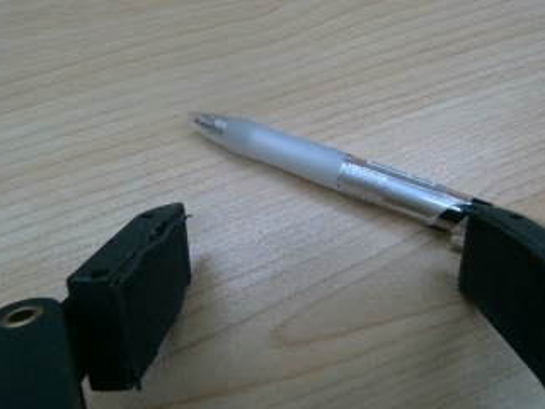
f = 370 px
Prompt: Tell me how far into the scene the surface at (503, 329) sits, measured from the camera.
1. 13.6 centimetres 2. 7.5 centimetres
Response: 2.

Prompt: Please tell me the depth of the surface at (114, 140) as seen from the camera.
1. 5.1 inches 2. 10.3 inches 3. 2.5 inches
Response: 1.

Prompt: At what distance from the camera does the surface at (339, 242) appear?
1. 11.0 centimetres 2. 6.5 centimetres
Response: 1.

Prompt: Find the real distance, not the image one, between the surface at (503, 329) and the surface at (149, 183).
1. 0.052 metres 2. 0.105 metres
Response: 2.

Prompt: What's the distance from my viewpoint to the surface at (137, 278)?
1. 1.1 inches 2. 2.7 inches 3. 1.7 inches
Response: 2.

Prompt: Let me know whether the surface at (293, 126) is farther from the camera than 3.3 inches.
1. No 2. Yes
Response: 2.

